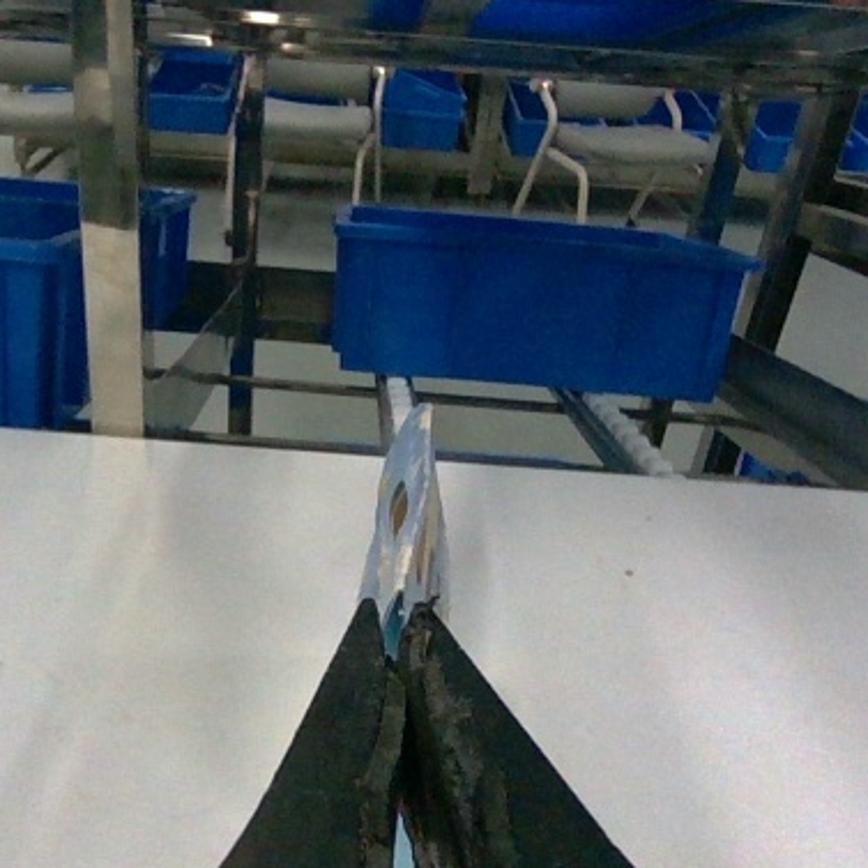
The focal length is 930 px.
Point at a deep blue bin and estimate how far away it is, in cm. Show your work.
Location: (447, 293)
Opposite edges: (336, 286), (731, 319)
Span in pixels = √((731 − 336)² + (319 − 286)²) = 396 px
Physical span ≈ 44.8 cm
Depth = focal length × physical span ÷ span in pixels = 930 × 44.8 ÷ 396 = 105.2 cm
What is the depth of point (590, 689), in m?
0.473
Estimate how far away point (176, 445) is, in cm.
65.2
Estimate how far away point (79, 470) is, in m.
0.621
